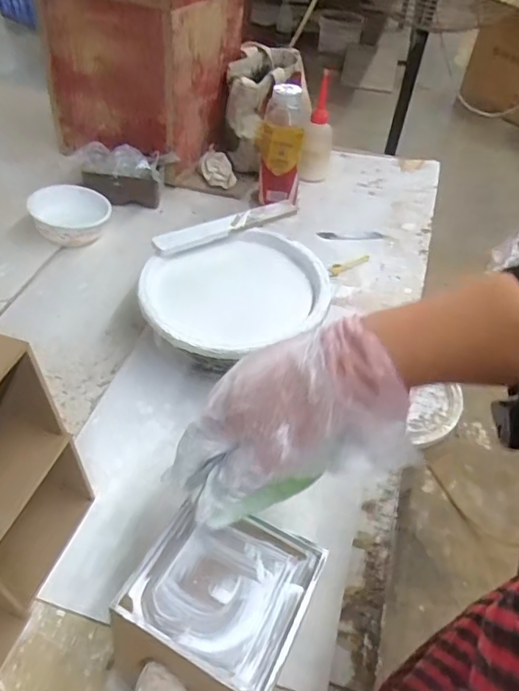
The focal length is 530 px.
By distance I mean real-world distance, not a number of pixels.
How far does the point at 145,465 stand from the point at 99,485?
4.8 centimetres

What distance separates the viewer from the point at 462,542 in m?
1.237

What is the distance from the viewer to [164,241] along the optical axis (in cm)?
65.5

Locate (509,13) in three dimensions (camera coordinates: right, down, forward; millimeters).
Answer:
(1105, -1468, 2358)

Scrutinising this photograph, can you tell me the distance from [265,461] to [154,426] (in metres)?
0.283

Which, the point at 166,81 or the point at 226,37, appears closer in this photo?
the point at 166,81

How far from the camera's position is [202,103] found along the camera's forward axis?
916 mm

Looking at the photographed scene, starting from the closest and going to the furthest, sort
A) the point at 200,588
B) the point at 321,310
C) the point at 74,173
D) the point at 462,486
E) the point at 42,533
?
the point at 200,588
the point at 42,533
the point at 321,310
the point at 74,173
the point at 462,486

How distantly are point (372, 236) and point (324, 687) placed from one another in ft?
2.146

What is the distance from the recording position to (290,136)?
818 mm

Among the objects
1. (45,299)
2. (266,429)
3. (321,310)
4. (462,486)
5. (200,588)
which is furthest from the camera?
(462,486)

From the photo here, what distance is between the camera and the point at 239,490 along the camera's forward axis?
32.9 cm

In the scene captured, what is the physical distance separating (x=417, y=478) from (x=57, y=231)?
105.2 centimetres

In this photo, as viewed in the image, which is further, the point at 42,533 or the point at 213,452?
the point at 42,533

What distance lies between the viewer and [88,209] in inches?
30.78

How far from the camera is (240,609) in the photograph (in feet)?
1.142

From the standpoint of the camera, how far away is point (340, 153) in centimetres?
108.3

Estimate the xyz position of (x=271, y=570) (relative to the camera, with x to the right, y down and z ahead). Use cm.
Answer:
(0.9, 15.9, 37.4)

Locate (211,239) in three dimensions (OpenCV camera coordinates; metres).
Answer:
(-0.062, -0.137, 0.677)

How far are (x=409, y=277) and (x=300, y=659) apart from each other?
1.767ft

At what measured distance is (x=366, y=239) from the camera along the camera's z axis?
2.837 ft

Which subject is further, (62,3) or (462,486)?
(462,486)

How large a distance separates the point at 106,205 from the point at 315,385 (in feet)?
1.968
